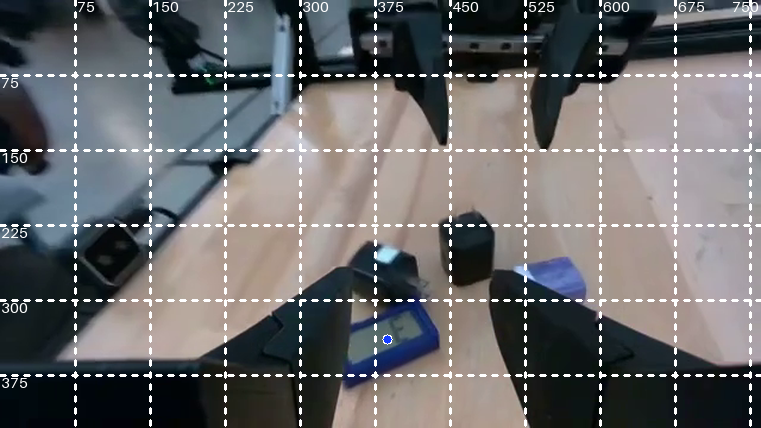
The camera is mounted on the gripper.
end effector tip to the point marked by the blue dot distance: 13.4 cm.
